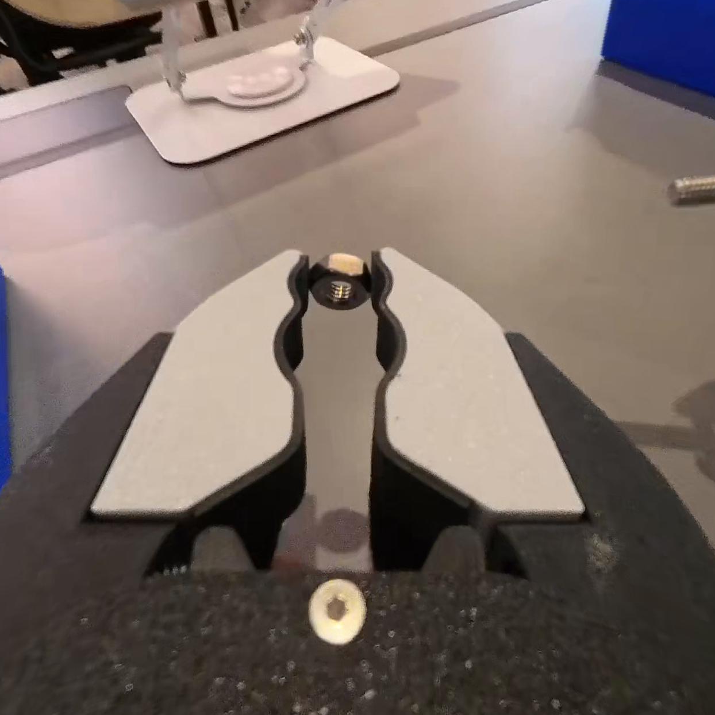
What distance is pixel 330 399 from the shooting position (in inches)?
8.53

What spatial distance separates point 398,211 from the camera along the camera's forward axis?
0.950 ft

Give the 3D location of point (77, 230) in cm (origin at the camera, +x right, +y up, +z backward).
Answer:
(-19.1, 9.0, -30.0)

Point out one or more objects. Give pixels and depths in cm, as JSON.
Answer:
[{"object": "grey table", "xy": [509, 192], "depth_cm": 29.3}, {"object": "nut", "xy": [338, 288], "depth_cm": 12.9}]

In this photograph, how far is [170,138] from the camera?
35.6 cm

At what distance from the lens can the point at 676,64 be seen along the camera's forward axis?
344 millimetres

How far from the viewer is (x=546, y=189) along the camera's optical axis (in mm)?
292

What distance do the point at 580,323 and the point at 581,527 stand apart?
18.9cm

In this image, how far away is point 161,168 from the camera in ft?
1.109

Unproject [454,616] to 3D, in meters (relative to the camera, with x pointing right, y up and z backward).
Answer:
(0.010, -0.026, -0.054)

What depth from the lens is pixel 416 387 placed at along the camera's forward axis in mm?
83

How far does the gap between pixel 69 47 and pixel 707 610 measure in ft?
6.204

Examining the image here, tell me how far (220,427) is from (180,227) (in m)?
0.259

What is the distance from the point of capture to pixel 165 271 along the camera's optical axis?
271mm
